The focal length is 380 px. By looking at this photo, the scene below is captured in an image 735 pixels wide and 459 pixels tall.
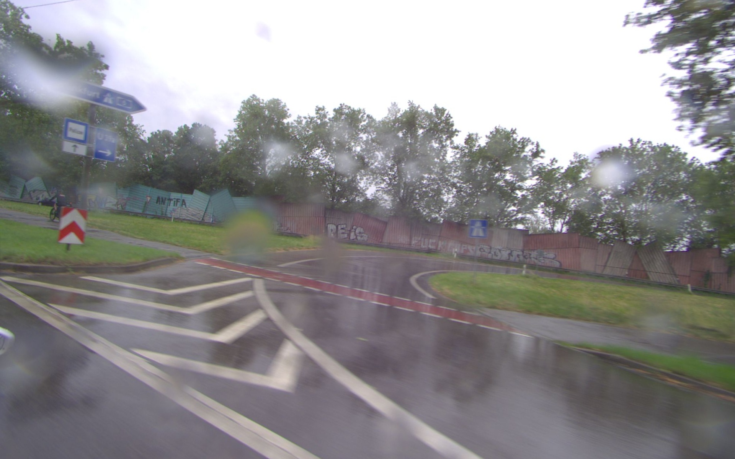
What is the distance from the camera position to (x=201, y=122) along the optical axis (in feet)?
42.0

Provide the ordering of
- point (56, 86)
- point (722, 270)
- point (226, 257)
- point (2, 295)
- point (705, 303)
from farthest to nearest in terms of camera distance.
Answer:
1. point (722, 270)
2. point (705, 303)
3. point (226, 257)
4. point (56, 86)
5. point (2, 295)

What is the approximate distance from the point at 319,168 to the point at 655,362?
51.1m

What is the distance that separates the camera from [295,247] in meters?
25.2

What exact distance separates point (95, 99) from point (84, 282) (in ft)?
19.3

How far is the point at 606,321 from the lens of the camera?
11104 mm

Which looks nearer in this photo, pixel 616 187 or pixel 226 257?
pixel 226 257

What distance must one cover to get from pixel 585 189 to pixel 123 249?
47.7 m

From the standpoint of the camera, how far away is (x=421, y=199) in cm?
4739

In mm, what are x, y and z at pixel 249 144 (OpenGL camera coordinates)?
(-15731, 12005, -49624)

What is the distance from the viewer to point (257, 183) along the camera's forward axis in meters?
52.5

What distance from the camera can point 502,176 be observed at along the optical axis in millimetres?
48545

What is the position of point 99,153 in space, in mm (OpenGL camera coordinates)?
(-8096, 2483, -11346)

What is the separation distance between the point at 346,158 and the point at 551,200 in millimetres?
26684

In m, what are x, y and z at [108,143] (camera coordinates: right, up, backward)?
(-7.95, 2.83, -11.52)

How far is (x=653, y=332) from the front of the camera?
10387 millimetres

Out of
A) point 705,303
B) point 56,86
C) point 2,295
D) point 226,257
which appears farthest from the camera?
point 705,303

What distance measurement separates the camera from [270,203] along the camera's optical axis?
5238 cm

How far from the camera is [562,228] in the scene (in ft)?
161

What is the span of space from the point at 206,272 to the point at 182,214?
48965 millimetres

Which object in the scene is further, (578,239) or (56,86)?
(578,239)

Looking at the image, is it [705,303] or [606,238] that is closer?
[705,303]

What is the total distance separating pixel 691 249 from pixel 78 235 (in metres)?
66.0
